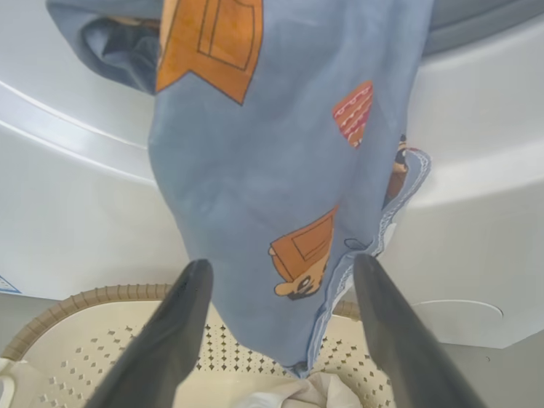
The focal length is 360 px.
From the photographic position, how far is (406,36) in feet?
0.44

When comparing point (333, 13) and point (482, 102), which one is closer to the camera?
point (333, 13)

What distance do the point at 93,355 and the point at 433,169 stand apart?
280 mm

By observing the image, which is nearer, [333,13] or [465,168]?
[333,13]

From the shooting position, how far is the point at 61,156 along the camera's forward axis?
0.632 feet

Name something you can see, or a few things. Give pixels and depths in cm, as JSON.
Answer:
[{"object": "cream basket", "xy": [67, 356], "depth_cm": 26.3}, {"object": "round filter cap", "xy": [457, 309], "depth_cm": 30.3}]

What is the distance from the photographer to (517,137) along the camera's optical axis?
0.17 meters

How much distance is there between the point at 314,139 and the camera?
5.03 inches

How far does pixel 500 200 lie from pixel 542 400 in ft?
1.03

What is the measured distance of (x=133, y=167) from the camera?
0.20 m

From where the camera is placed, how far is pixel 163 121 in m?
0.11

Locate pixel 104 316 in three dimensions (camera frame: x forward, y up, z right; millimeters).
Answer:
(267, -82, -122)

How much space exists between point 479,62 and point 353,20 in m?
0.07

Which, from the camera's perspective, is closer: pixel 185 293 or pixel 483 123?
pixel 185 293

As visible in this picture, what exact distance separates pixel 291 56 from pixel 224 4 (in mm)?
25

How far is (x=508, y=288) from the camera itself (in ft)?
0.87

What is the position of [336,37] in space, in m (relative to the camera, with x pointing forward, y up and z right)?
(0.116, 0.055, 0.021)

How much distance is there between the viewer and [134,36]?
0.378 ft
